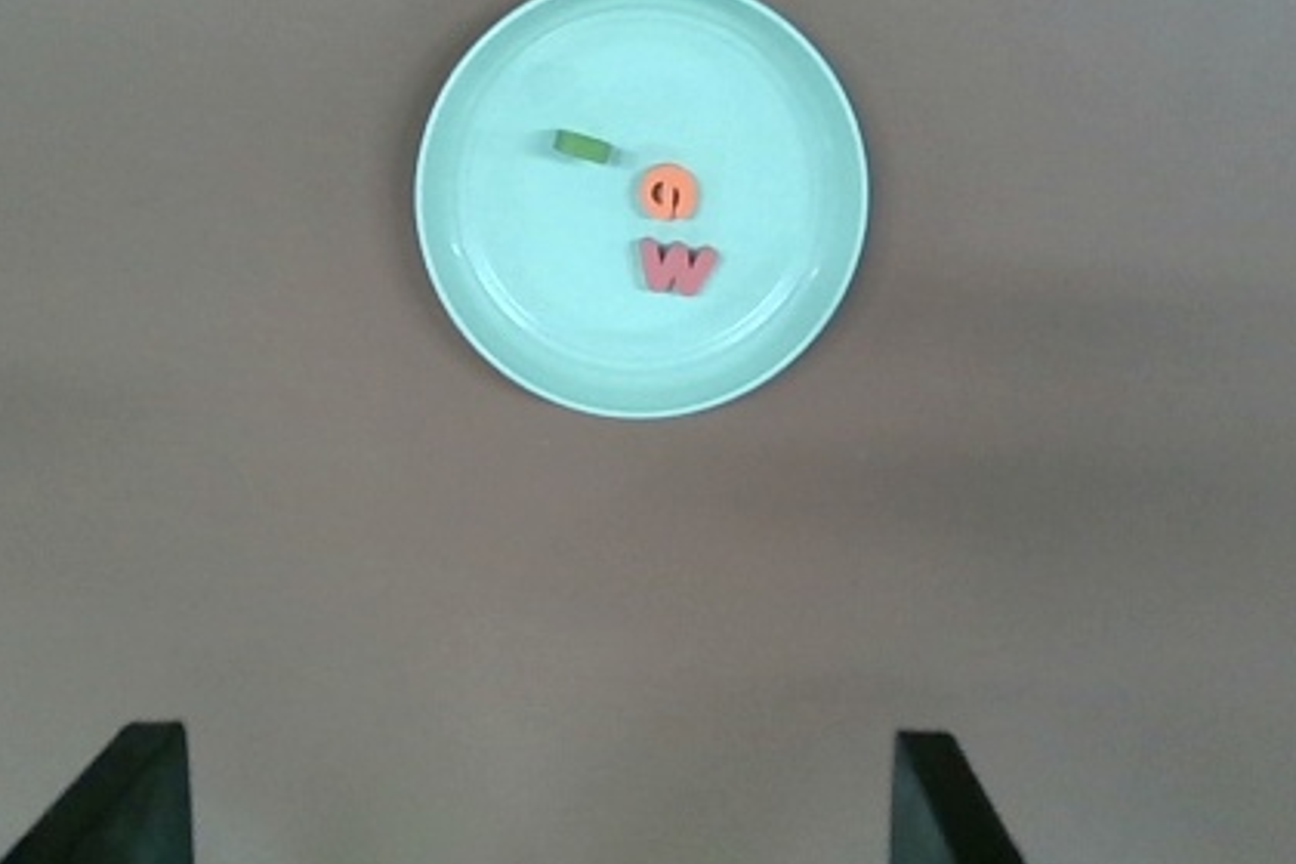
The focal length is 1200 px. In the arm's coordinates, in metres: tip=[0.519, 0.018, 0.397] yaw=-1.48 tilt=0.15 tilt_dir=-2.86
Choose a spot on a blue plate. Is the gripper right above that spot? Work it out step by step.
Blue plate: at (674, 69)
Spot straight below the gripper: (573, 226)
Offset right in the image: about 0.047 m
Offset up in the image: about 0.071 m
Image right, in the arm's axes = (cos(yaw), sin(yaw)) = (cos(-1.48), sin(-1.48)) = (0.091, -0.996)
Image up, in the arm's axes = (-sin(yaw), cos(yaw)) = (0.996, 0.091)
Move = offset right * image right + offset up * image up = 0.047 * (0.091, -0.996) + 0.071 * (0.996, 0.091) = (0.075, -0.040) m
New position = tip + move = (0.519, 0.018) + (0.075, -0.040) = (0.594, -0.022) m
Distance to move = sqrt(0.075^2 + (-0.040)^2) = 0.085 m
Lined up (within 0.02 m)? 0.085 >= 0.02, so no
